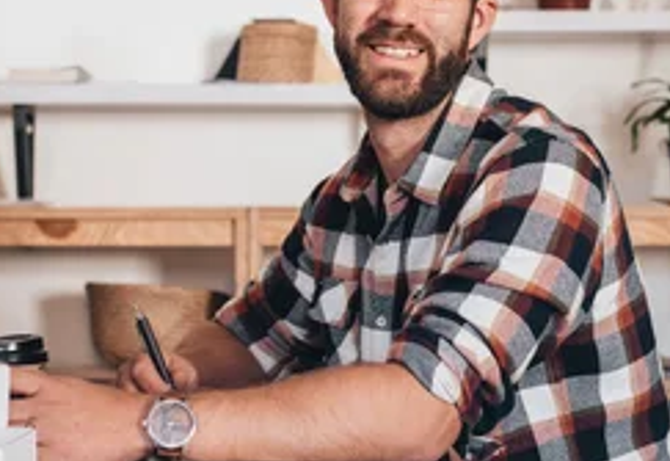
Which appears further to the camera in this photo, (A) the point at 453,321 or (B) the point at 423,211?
(B) the point at 423,211

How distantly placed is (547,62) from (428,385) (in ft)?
6.51

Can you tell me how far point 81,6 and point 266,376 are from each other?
1513 mm

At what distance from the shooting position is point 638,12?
308 centimetres

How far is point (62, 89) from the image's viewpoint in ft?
10.1

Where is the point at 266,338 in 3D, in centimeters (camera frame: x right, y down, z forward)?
(-9, 14, 201)

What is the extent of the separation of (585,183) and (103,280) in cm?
194

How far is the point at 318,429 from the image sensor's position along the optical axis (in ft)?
4.44

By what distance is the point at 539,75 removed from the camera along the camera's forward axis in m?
3.25

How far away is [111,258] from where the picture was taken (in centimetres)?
332

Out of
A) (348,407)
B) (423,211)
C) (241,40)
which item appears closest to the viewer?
(348,407)

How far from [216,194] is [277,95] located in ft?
1.04

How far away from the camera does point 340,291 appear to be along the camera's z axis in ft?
6.14

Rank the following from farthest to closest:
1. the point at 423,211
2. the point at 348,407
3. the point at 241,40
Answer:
the point at 241,40
the point at 423,211
the point at 348,407

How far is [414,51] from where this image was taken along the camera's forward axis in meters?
1.72

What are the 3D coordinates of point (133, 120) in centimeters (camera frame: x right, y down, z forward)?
(-42, -23, 329)

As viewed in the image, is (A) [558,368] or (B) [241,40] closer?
(A) [558,368]

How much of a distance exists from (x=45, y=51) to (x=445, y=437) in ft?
6.91

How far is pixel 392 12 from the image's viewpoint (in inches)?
68.6

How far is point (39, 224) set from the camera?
9.55 ft

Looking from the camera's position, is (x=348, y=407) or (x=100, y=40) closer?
(x=348, y=407)

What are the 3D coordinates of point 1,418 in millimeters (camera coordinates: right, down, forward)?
(-267, 150, 1263)

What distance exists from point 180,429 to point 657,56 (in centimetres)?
211
